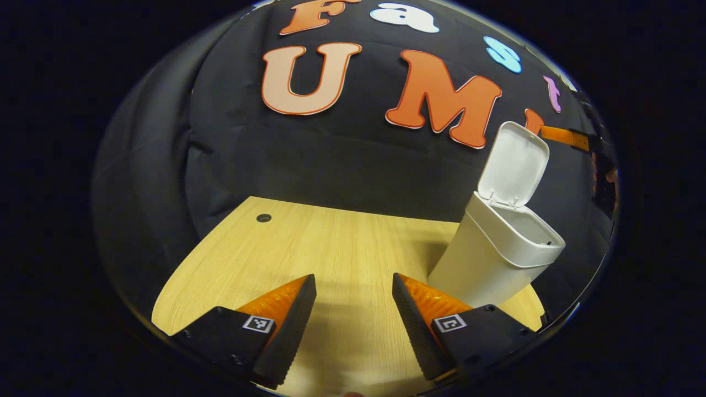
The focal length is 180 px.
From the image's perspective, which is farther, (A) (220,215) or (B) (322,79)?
(A) (220,215)

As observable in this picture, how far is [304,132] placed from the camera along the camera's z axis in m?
0.492

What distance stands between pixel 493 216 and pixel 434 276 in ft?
0.880

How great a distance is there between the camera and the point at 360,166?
0.568 m

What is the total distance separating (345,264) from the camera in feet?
1.513

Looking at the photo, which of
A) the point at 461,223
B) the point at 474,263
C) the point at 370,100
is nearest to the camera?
the point at 474,263

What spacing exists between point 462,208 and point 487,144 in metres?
0.334

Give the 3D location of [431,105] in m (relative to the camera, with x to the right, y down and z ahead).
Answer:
(0.240, -0.331, 0.421)

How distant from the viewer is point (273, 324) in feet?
0.207

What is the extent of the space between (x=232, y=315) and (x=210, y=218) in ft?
2.032

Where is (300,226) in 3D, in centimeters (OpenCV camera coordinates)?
(-17.4, 9.6, 57.4)

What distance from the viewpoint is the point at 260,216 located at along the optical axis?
1.867ft

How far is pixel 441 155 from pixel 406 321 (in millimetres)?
578

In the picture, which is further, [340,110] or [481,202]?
[340,110]

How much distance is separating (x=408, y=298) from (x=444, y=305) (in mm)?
27

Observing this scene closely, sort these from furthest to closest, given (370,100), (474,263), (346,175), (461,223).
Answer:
(346,175) > (370,100) > (461,223) > (474,263)

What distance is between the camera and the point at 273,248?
1.514ft

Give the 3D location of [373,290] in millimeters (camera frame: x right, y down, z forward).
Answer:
(54, 253, 388)

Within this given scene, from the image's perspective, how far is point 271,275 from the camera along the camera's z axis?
0.373 meters

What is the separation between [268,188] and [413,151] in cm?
54.7

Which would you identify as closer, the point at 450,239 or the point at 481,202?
the point at 481,202

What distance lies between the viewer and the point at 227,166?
1.607ft

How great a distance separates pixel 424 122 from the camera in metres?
0.461
